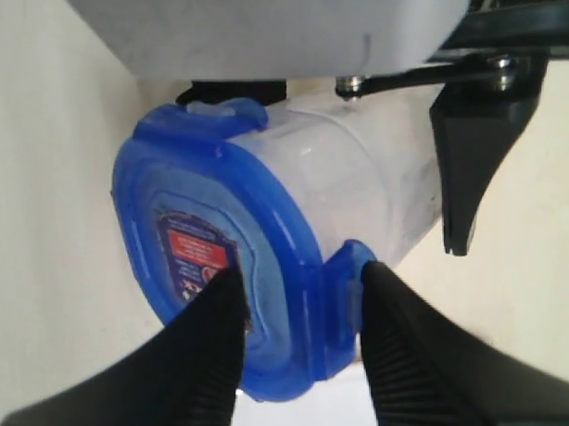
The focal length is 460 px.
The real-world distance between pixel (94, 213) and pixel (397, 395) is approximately 7.4 inches.
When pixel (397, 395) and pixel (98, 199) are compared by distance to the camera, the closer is pixel (397, 395).
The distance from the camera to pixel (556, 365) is 14.0 inches.
